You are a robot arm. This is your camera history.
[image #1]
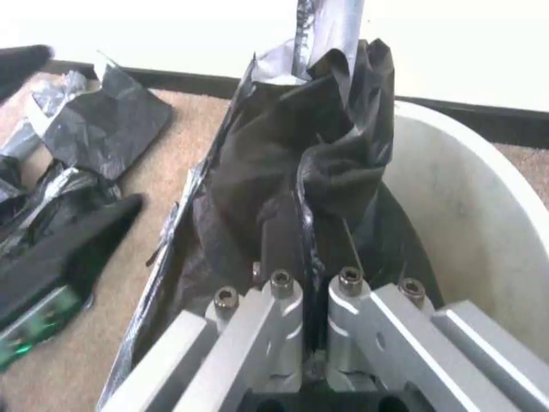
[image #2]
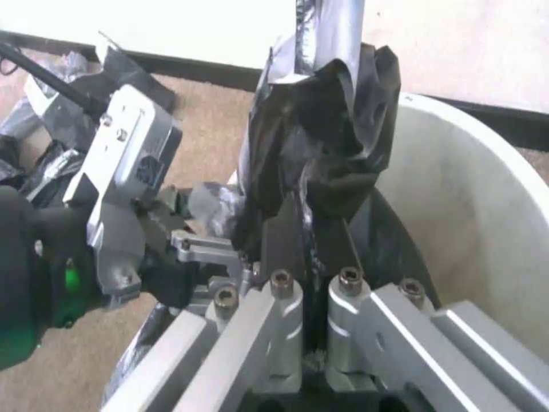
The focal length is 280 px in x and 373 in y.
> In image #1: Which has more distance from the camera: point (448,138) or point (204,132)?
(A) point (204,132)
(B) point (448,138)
(A) point (204,132)
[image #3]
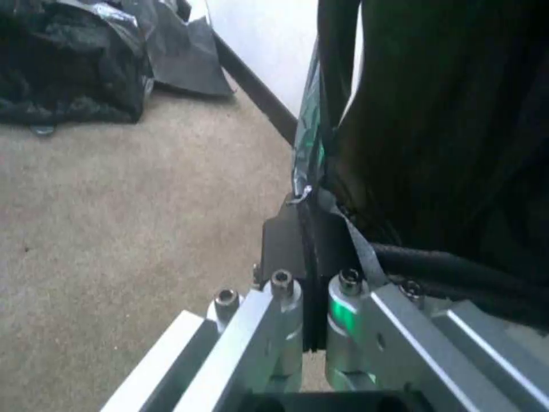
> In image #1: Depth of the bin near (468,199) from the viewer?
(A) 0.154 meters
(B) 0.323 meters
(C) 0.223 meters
(C) 0.223 meters
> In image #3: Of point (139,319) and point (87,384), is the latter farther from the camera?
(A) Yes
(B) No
(B) No
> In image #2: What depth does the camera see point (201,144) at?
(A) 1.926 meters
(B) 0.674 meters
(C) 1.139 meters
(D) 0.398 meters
(B) 0.674 meters
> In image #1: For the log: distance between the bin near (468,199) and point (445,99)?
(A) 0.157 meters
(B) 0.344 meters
(B) 0.344 meters
